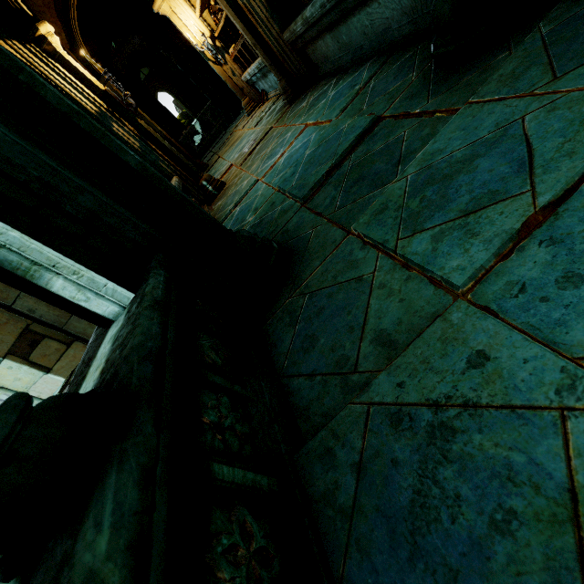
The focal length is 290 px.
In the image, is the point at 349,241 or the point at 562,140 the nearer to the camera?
the point at 562,140

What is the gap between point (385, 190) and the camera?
5.98 feet

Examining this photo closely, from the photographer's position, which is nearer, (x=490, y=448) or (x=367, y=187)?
(x=490, y=448)

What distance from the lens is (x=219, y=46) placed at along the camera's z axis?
772cm

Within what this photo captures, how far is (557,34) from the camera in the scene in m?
1.51

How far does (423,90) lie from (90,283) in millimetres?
2631

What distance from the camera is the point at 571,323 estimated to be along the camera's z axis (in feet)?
2.83

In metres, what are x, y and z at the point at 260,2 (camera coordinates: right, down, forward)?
(-0.48, -4.45, 4.48)

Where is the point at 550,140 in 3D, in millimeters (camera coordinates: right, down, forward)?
(1063, -621, 1200)

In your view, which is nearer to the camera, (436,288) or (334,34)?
(436,288)

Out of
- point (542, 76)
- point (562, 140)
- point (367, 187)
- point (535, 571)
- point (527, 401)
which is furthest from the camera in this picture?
point (367, 187)

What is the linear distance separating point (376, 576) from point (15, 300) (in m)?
6.85

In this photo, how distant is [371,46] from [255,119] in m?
4.71

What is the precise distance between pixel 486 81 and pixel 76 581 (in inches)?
101

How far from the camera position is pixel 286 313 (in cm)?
192

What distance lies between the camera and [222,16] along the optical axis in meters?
6.19

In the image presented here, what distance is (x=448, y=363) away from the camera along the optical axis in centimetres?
100

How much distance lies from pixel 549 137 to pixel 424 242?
2.05ft

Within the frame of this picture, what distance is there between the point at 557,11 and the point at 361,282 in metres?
1.85

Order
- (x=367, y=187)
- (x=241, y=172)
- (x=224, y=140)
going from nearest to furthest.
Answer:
(x=367, y=187) → (x=241, y=172) → (x=224, y=140)

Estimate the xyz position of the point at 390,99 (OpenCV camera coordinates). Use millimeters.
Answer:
(869, -1702, 2588)

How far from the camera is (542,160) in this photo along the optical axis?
1179 mm

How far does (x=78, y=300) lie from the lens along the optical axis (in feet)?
4.53
